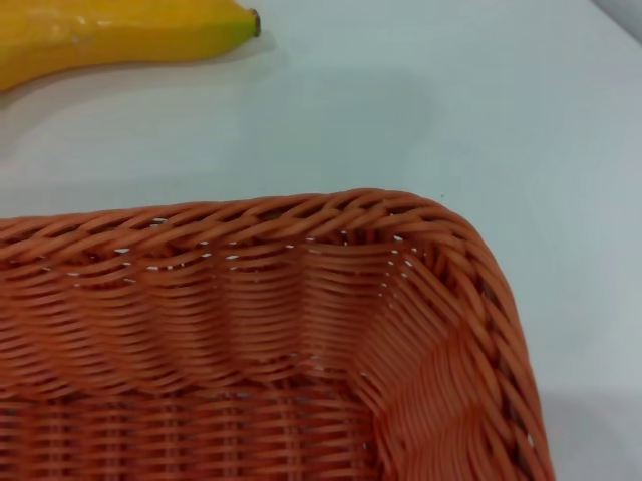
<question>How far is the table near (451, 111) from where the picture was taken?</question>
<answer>It's roughly 32 cm from the lens.</answer>
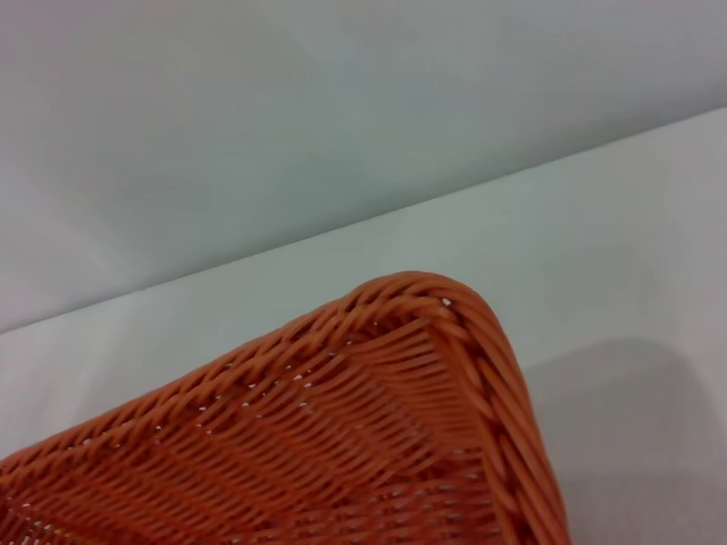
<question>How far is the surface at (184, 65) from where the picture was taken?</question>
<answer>It's roughly 41 cm from the lens.</answer>
